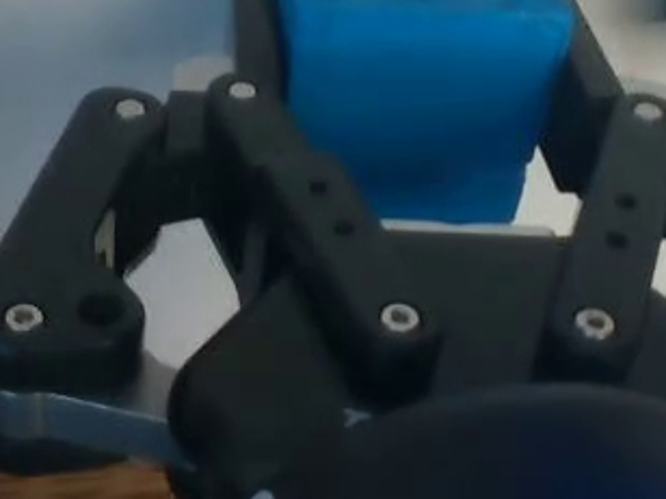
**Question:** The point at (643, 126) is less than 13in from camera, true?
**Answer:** Yes.

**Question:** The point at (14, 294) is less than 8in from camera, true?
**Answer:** Yes.

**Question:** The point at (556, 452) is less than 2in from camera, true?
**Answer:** No.

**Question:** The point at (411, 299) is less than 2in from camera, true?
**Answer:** No.

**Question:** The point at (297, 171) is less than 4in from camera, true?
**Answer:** No.

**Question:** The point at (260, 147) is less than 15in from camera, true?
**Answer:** Yes.

